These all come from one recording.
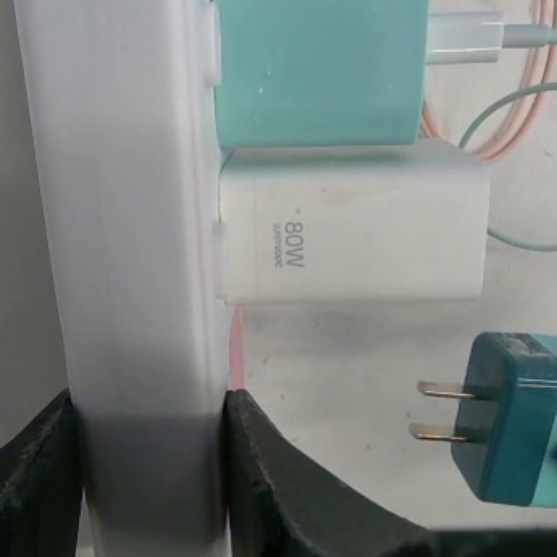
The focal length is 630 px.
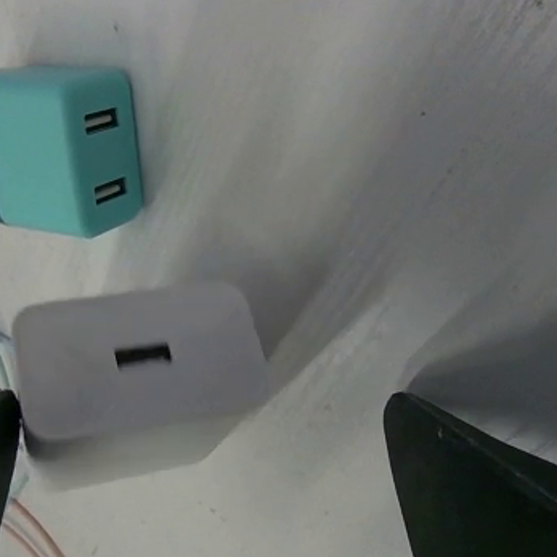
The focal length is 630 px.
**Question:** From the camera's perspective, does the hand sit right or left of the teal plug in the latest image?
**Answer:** right

